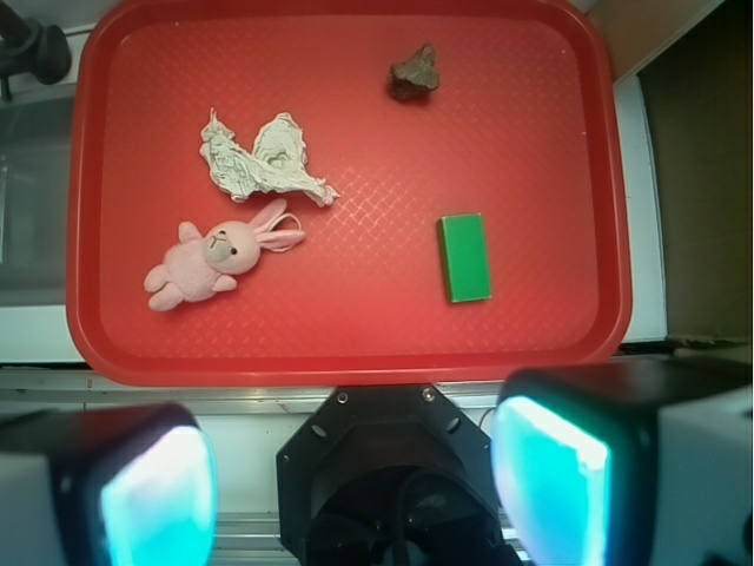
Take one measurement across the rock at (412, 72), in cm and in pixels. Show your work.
Actual size ≈ 3.3 cm
Edge pixels: (389, 77), (435, 69)
Size in pixels = √((435 − 389)² + (77 − 69)²) = 47 px
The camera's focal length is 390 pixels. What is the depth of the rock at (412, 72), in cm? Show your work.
Distance = focal length × actual size ÷ size in pixels = 390 × 3.3 ÷ 47 = 27.4 cm
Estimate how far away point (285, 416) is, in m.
0.284
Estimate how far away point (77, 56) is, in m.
0.296
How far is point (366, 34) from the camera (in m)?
0.297
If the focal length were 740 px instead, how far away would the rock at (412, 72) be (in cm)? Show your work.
Distance = focal length × actual size ÷ size in pixels = 740 × 3.3 ÷ 47 = 52.0 cm
